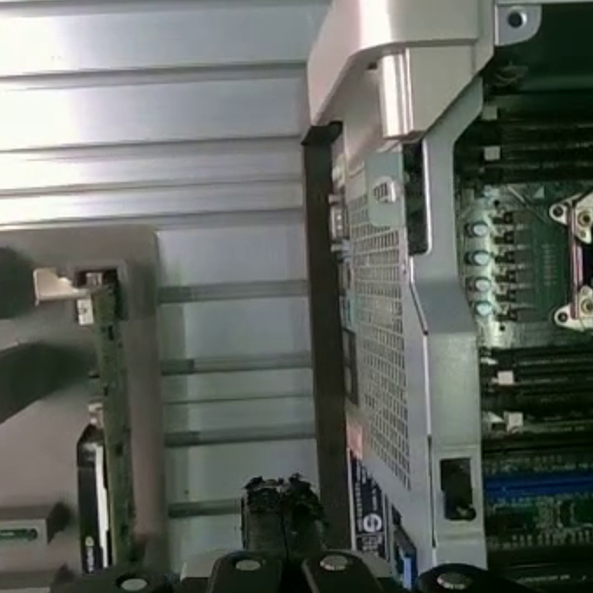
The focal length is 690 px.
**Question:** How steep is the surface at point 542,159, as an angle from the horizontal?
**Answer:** 4 deg.

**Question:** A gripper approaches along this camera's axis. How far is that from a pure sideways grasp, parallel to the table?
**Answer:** 85 deg.

